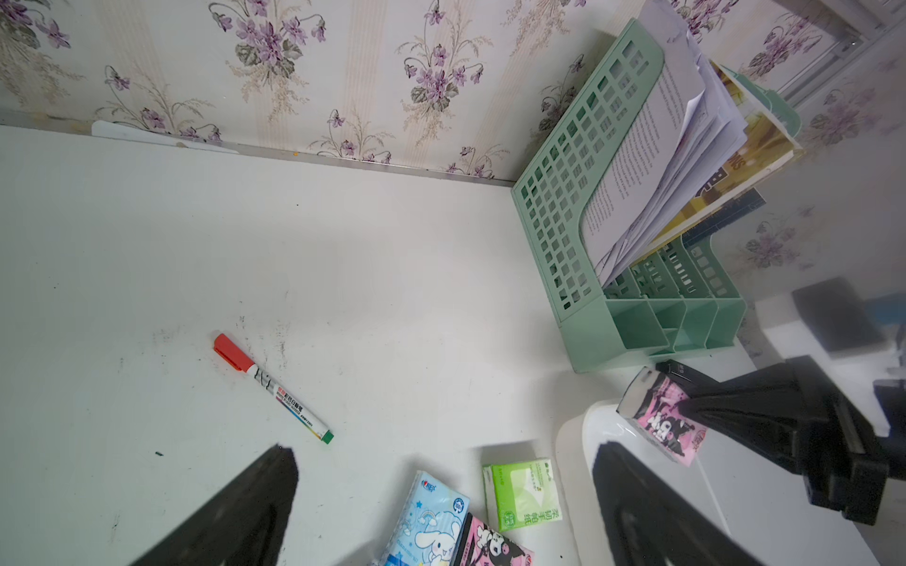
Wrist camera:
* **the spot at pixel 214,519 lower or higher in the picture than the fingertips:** lower
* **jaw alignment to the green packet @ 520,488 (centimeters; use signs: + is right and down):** 7.4, 23.5
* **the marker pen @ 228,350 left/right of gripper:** left
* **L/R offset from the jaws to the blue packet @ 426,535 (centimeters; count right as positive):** -1.8
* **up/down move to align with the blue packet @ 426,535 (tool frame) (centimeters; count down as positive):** 22.1
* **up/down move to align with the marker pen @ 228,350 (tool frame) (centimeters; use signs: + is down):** 10.6
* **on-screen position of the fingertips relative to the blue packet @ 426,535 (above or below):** above
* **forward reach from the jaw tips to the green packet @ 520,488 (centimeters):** 13.5
